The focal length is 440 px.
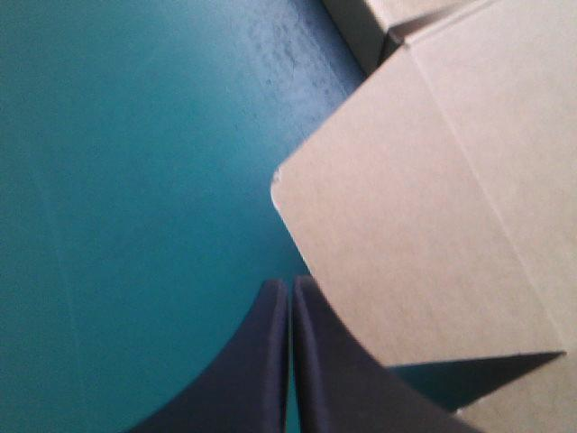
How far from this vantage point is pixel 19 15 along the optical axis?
0.367 m

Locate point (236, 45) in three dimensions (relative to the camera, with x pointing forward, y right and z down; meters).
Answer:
(0.332, -0.036, -0.111)

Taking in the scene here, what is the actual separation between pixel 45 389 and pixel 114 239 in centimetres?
12.0

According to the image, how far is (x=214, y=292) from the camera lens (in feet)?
1.038

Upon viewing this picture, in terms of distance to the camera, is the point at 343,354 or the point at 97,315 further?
the point at 97,315

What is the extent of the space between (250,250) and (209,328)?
0.203 ft

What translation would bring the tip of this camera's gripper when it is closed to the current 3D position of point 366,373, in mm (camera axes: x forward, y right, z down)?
(-47, 12, -2)

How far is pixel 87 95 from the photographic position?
34.9 centimetres

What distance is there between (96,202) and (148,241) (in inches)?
2.04

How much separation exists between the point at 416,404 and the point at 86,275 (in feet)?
1.045

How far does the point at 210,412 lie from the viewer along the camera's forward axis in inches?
2.46

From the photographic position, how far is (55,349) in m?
0.332

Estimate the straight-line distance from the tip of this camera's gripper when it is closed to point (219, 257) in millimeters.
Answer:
204

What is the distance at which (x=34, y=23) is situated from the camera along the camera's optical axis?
0.364m

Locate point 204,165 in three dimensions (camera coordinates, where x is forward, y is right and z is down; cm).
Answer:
(32.7, -5.9, -2.1)

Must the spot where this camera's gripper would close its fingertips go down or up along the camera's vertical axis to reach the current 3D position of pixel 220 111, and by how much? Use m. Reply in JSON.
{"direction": "up", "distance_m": 0.093}

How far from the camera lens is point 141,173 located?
0.335 meters

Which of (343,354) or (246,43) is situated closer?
(343,354)

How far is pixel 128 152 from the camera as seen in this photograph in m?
0.338

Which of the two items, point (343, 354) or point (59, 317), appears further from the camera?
point (59, 317)

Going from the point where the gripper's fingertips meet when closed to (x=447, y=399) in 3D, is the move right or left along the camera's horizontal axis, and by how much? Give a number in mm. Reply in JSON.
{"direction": "right", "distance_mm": 101}

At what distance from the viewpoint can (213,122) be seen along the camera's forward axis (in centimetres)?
32.9

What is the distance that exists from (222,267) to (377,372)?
0.825ft

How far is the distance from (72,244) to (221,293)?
0.121 m

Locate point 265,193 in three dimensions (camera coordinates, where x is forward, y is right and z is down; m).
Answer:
(0.317, -0.014, -0.001)
